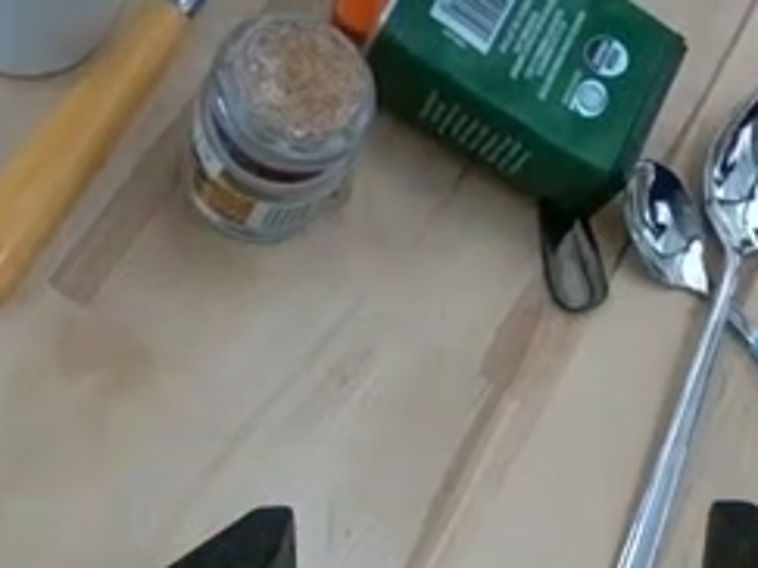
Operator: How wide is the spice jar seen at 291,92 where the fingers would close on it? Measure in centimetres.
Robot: 4 cm
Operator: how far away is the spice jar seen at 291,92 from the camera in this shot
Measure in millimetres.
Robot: 229 mm
